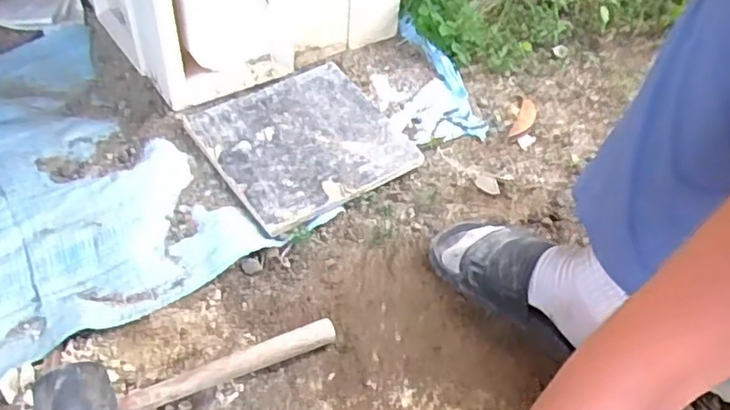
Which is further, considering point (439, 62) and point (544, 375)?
point (439, 62)

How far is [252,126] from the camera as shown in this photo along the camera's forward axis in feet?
2.809

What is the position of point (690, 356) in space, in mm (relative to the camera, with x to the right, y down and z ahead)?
(154, 72, 297)

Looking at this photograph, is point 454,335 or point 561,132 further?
point 561,132

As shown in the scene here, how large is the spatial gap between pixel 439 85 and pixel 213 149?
1.261ft

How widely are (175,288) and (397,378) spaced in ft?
0.886

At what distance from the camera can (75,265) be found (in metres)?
0.706

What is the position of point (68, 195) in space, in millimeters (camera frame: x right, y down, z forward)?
(-367, -11, 769)

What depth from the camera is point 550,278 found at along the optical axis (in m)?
0.650

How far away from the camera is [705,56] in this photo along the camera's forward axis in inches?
20.33

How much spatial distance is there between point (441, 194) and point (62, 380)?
50.3 cm

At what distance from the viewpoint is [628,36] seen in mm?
1192

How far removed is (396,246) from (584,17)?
72.0 cm

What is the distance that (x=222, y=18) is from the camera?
0.860 meters

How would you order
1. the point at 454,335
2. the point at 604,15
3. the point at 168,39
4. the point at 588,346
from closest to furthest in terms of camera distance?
the point at 588,346
the point at 454,335
the point at 168,39
the point at 604,15

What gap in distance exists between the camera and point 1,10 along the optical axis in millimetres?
1007

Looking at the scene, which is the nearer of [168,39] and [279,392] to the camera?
[279,392]

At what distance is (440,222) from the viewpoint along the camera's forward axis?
809 mm

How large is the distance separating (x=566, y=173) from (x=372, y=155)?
28.4 centimetres

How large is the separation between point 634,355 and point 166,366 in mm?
489

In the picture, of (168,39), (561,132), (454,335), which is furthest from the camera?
(561,132)

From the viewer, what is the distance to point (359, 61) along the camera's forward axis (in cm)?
99.9

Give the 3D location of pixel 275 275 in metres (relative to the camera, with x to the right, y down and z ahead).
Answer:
(-0.105, 0.084, 0.737)
